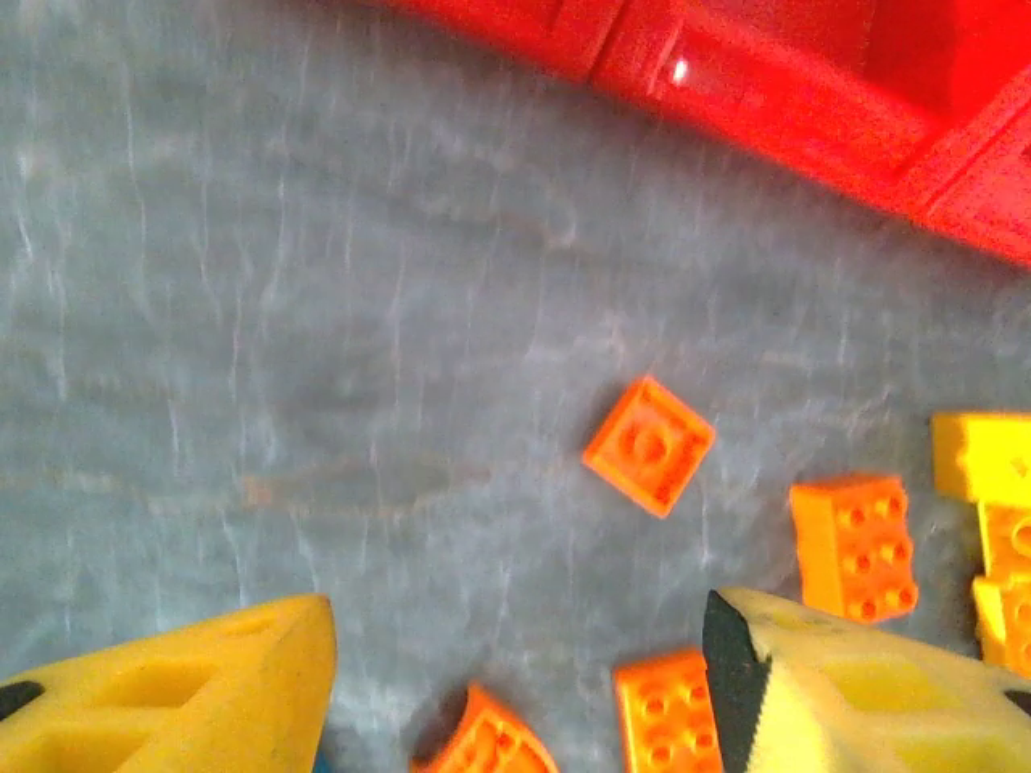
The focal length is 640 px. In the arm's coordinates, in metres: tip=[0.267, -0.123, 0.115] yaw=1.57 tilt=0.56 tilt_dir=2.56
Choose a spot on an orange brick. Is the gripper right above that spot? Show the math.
Orange brick: pixel (667, 720)
Spot straight below the gripper: (408, 508)
Error right in the image ≈ 0.080 m
Error up in the image ≈ -0.073 m
Image right, in the arm's axes = (cos(yaw), sin(yaw)) = (cos(1.57), sin(1.57)) = (0.001, 1.000)
Image up, in the arm's axes = (-sin(yaw), cos(yaw)) = (-1.000, 0.001)
Move = error right × image right + error up × image up = 0.080 × (0.001, 1.000) + (-0.073) × (-1.000, 0.001) = (0.073, 0.080) m
New position = tip + move = (0.267, -0.123) + (0.073, 0.080) = (0.340, -0.043) m
Distance to move = √(0.073² + 0.080²) = 0.108 m
Lined up (within 0.02 m)? 0.108 ≥ 0.02, so no
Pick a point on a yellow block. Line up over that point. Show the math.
Yellow block: pixel (983, 450)
Spot straight below the gripper: (408, 508)
Error right in the image ≈ 0.206 m
Error up in the image ≈ 0.010 m
Image right, in the arm's axes = (cos(yaw), sin(yaw)) = (cos(1.57), sin(1.57)) = (0.001, 1.000)
Image up, in the arm's axes = (-sin(yaw), cos(yaw)) = (-1.000, 0.001)
Move = error right × image right + error up × image up = 0.206 × (0.001, 1.000) + 0.010 × (-1.000, 0.001) = (-0.010, 0.206) m
New position = tip + move = (0.267, -0.123) + (-0.010, 0.206) = (0.257, 0.083) m
Distance to move = √((-0.010)² + 0.206²) = 0.206 m
Lined up before the move (within 0.02 m)? 0.206 ≥ 0.02, so no
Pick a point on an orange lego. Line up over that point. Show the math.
Orange lego: pixel (650, 446)
Spot straight below the gripper: (408, 508)
Error right in the image ≈ 0.077 m
Error up in the image ≈ 0.016 m
Image right, in the arm's axes = (cos(yaw), sin(yaw)) = (cos(1.57), sin(1.57)) = (0.001, 1.000)
Image up, in the arm's axes = (-sin(yaw), cos(yaw)) = (-1.000, 0.001)
Move = error right × image right + error up × image up = 0.077 × (0.001, 1.000) + 0.016 × (-1.000, 0.001) = (-0.016, 0.077) m
New position = tip + move = (0.267, -0.123) + (-0.016, 0.077) = (0.251, -0.046) m
Distance to move = √((-0.016)² + 0.077²) = 0.079 m
Lined up before the move (within 0.02 m)? 0.079 ≥ 0.02, so no
